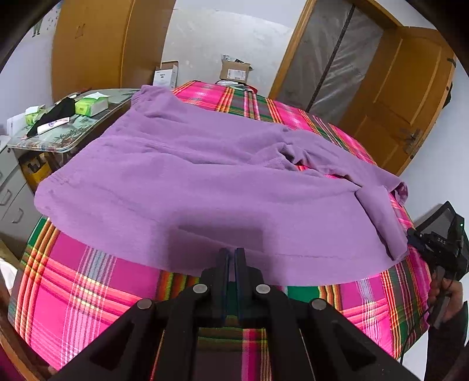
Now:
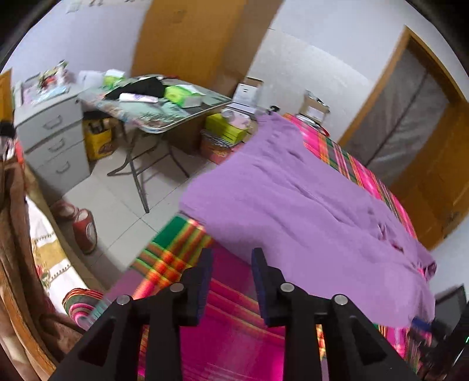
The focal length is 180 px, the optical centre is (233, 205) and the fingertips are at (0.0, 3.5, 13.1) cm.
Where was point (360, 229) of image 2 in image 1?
[250, 165]
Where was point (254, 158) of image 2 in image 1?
[106, 138]
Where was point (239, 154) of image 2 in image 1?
[95, 140]
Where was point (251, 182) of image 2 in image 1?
[96, 162]
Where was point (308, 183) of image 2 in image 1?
[171, 138]
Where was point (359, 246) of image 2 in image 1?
[247, 185]
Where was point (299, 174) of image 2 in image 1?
[160, 134]
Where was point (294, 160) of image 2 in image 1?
[159, 122]
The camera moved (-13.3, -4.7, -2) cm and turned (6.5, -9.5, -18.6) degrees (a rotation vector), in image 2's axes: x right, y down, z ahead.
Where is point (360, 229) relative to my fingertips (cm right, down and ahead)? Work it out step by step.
Match in image 1: (250, 165)
Lens distortion: too large to triangulate
Estimated depth: about 22.7 cm
Right of the camera: about 19.8 cm
Down from the camera: about 3.8 cm
Offset = (right, down, depth) - fingertips = (19.8, 3.8, 22.7) - (0.0, 3.5, 13.1) = (19.8, 0.3, 9.6) cm
Would closing now pinch that exact spot? no
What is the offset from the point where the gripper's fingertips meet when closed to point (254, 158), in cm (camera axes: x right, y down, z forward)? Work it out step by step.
Match in image 1: (106, 138)
Lens distortion: too large to triangulate
Estimated depth: about 24.3 cm
Right of the camera: about 2.9 cm
Down from the camera: about -6.5 cm
Offset = (right, down, depth) - fingertips = (2.9, -6.5, 24.3) - (0.0, 3.5, 13.1) = (2.9, -10.0, 11.2) cm
Would closing now pinch that exact spot? no
